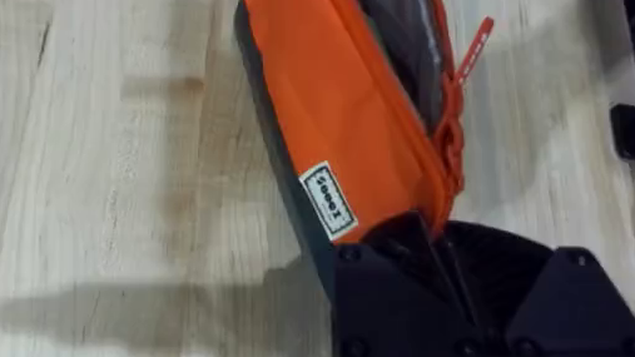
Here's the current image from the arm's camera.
Question: I'd like the distance from the camera to the surface at (278,34). Use centimetres.
Answer: 22.1 cm

Question: Tell me if the small white label at pixel (328,201) is farther away than the surface at (540,160).
Answer: no

Question: What's the z-distance of the surface at (306,28) from the camera, in centimetres?
Answer: 20.8 cm

Question: Q: distance between the small white label at pixel (328,201) and the surface at (544,65), in centimetres?
Answer: 25.9 cm

Question: Farther one, the surface at (214,209) or the surface at (516,179)?
Answer: the surface at (516,179)

Question: i need the depth for the surface at (549,13)
Use centimetres.
Answer: 39.0 cm

Question: What's the distance to the surface at (544,65) from the camera position, in centimetres?
Answer: 37.0 cm

